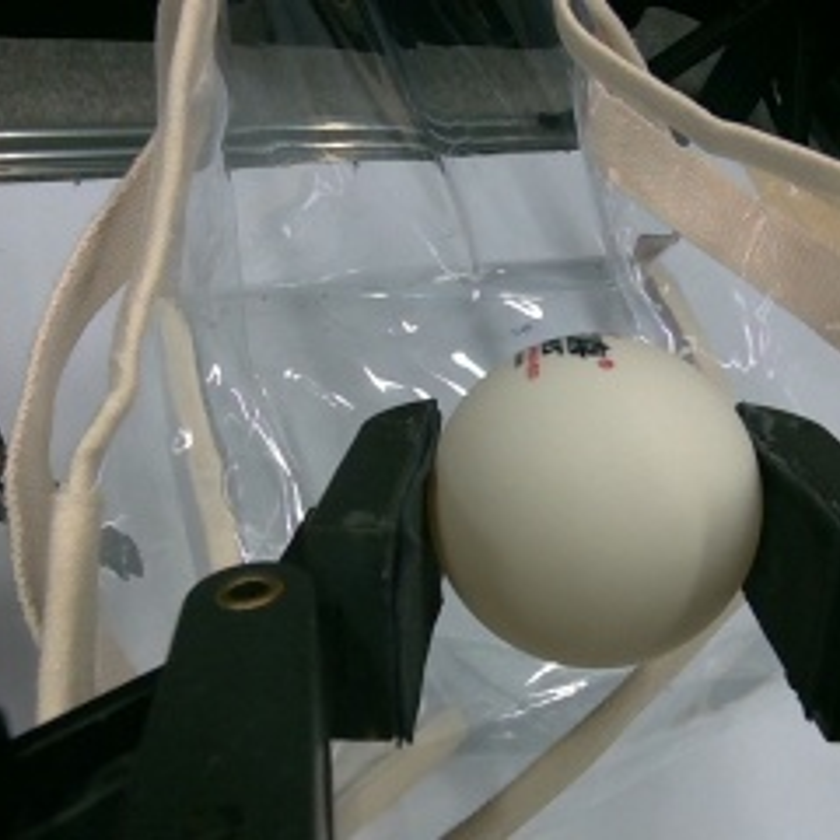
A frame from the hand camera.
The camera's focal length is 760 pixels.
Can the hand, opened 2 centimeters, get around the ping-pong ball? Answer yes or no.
no
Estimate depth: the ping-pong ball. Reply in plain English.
From the viewpoint of this photo, the ping-pong ball is 8.1 centimeters away.
